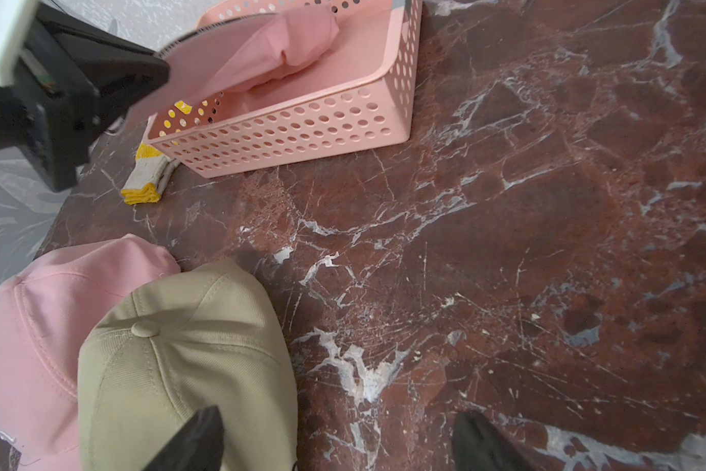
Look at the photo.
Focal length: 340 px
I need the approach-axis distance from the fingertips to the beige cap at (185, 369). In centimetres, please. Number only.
8.7

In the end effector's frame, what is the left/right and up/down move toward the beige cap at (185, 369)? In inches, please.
left: 3.6; down: 3.0

